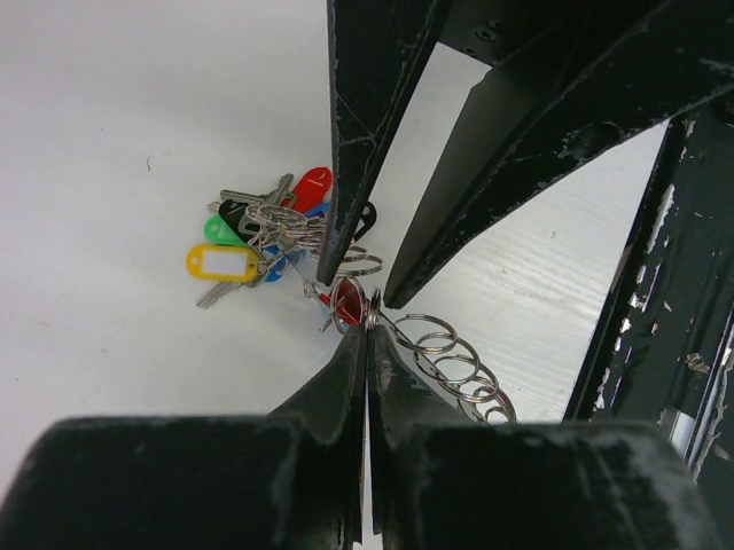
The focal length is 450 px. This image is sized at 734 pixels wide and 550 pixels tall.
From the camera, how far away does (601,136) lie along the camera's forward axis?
7.8cm

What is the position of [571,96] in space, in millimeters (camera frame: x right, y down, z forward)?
(32, -29, 72)

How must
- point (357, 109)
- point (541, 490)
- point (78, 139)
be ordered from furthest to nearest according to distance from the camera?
point (78, 139), point (357, 109), point (541, 490)

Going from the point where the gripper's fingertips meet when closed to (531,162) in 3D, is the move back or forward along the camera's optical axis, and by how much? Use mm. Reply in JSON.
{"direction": "back", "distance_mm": 62}

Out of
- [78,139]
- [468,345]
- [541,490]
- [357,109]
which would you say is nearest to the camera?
[541,490]

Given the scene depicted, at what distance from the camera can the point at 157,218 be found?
28.9 centimetres

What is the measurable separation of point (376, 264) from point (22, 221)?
23.6 cm

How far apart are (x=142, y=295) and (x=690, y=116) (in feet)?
1.21

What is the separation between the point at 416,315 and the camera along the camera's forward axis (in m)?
0.27

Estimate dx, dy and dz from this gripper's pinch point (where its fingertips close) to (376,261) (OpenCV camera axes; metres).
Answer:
(0.004, -0.027, 0.128)

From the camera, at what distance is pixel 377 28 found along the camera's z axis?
73 millimetres

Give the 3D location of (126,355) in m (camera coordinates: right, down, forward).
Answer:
(-0.157, 0.052, 0.281)

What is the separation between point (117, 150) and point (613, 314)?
33.7 centimetres

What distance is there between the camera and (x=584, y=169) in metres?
0.28

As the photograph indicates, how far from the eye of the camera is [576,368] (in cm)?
27.3

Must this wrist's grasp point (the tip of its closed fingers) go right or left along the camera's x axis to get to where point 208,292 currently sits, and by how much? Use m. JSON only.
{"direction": "left", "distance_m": 0.103}

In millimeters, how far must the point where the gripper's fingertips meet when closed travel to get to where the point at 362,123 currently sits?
77

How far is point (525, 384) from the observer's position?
0.895 ft

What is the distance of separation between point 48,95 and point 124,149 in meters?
0.07

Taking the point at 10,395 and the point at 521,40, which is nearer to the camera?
the point at 521,40

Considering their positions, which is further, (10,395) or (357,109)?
(10,395)

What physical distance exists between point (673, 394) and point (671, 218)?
10.9 cm

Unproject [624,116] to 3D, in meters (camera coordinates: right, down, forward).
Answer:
(0.041, -0.026, 0.072)

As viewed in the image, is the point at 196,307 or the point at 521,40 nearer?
the point at 521,40

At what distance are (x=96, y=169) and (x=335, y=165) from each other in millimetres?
264

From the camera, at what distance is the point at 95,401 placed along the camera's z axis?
27.9 cm

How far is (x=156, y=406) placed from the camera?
0.28 metres
